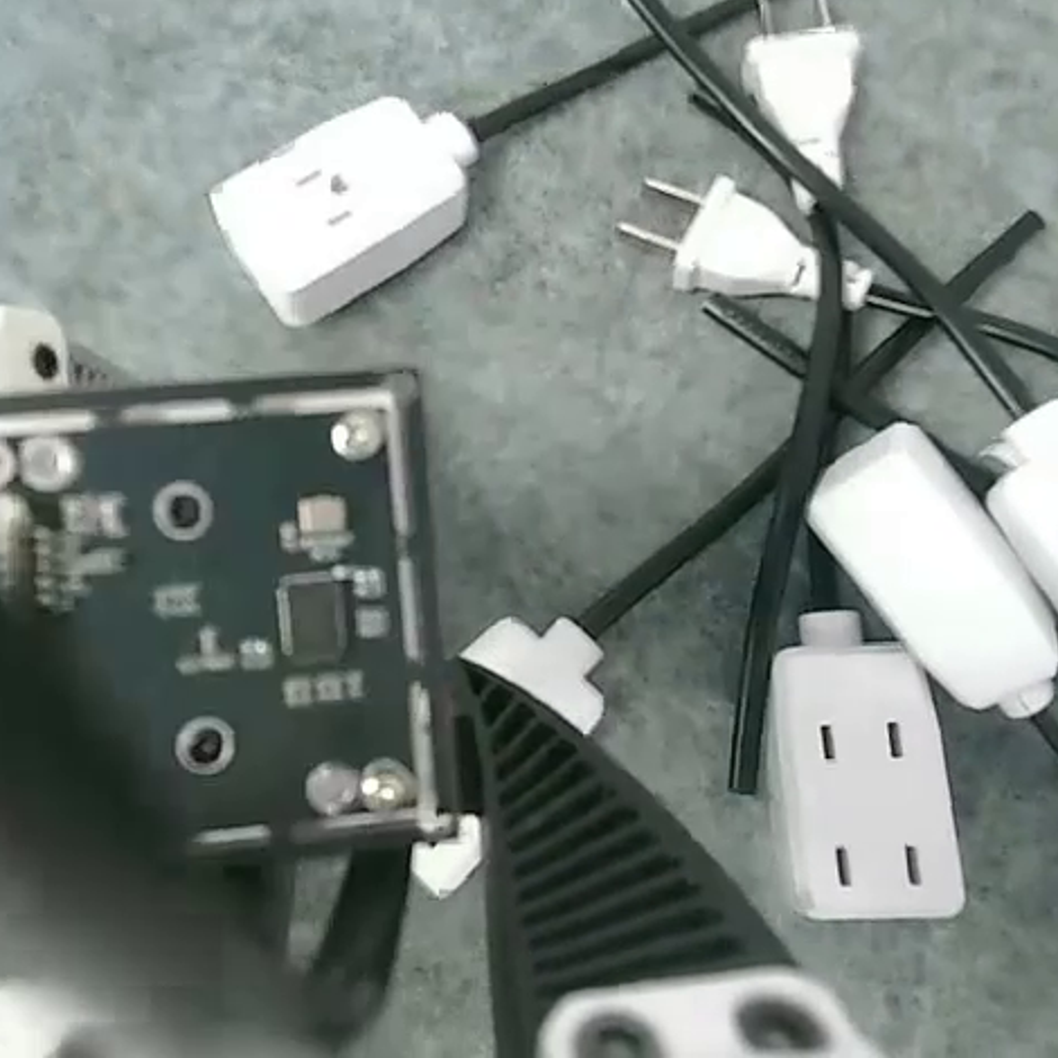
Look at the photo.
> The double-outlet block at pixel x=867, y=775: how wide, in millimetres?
31 millimetres
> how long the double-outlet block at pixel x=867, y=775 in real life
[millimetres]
56 millimetres
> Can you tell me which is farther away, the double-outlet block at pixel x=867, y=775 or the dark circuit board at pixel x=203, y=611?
the double-outlet block
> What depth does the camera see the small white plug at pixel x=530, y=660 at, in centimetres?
19.8 centimetres
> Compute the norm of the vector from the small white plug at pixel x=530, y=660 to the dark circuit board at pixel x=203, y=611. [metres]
0.107 metres
